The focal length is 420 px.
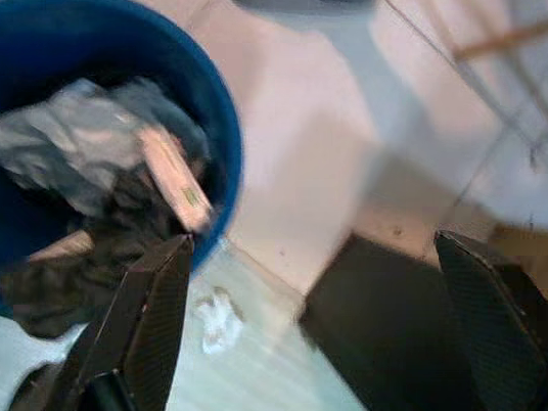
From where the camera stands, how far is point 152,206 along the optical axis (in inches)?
16.97

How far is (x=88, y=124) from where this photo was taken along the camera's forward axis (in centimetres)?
44.8

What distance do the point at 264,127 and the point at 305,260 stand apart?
9.16 inches

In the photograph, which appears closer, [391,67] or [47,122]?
[47,122]

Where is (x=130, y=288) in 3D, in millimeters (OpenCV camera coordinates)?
(-31, 18, 90)

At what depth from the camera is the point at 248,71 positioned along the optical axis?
2.132ft

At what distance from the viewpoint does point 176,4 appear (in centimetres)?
62.9

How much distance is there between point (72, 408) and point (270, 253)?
2.036 ft

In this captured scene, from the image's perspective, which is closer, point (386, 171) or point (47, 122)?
point (47, 122)

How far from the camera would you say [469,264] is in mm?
96

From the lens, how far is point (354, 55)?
0.695 meters

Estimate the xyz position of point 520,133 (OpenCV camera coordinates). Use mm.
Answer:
(495, -145, 816)

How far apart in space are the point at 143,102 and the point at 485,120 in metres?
0.645

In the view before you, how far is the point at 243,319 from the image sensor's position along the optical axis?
2.202 feet

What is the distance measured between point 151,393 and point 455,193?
2.687 feet

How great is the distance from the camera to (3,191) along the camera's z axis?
48.2cm

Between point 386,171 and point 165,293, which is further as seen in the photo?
point 386,171

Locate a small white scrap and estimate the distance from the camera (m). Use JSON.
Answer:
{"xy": [215, 315], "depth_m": 0.655}
